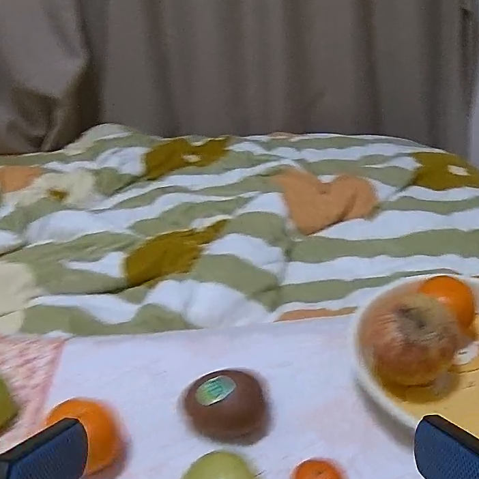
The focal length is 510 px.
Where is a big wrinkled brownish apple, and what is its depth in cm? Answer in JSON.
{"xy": [415, 343], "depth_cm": 35.1}
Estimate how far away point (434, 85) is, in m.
1.382
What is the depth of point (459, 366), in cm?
40.5
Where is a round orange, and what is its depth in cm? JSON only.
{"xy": [451, 297], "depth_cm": 40.8}
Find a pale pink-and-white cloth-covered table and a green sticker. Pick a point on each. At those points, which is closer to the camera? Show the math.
Pale pink-and-white cloth-covered table: at (142, 364), depth ≈ 43.0 cm
Green sticker: at (216, 390), depth ≈ 35.2 cm
Depths: 35.2 < 43.0
Closer: green sticker
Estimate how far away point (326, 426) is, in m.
0.371
